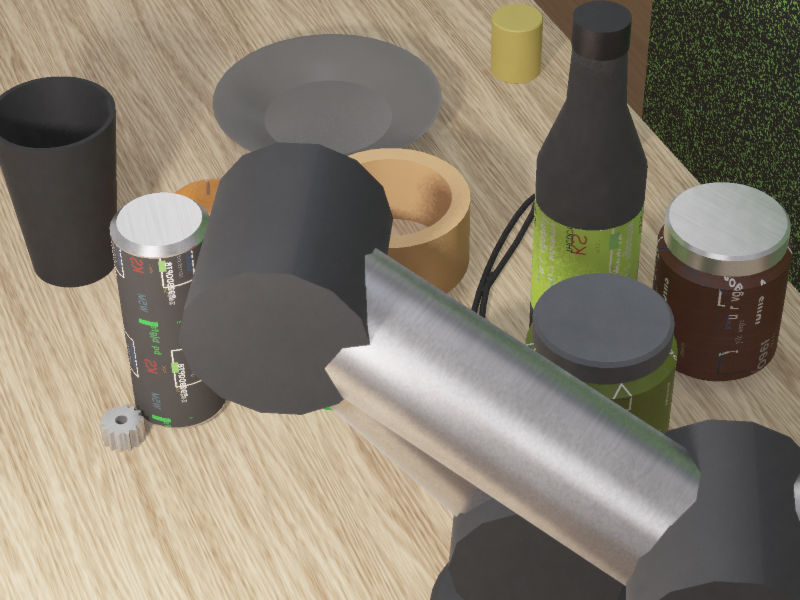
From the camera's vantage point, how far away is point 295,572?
3.205 ft

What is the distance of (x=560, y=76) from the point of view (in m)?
1.314

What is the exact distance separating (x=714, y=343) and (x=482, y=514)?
282 mm

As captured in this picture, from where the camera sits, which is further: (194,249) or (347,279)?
(194,249)

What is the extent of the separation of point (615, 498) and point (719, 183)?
37.5 centimetres

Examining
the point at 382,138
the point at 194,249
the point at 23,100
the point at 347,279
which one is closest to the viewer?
the point at 347,279

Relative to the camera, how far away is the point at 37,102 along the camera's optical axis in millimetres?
1127

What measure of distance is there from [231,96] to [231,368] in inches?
21.01

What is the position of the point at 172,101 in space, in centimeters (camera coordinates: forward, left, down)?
(129.7, 15.8, -13.8)

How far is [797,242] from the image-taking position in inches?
66.78

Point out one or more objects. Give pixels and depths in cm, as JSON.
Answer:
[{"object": "jar", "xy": [724, 278], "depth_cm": 102.7}, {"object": "cylinder", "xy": [516, 43], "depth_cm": 128.5}]

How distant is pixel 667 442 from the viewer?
29.59 inches

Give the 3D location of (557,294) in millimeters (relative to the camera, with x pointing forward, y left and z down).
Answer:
(939, -79, -3)

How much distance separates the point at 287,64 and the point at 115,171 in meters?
0.226

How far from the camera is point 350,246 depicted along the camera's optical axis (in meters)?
0.762

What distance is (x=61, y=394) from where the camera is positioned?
107.9 centimetres

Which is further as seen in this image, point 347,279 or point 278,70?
point 278,70

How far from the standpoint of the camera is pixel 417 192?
1.177 m
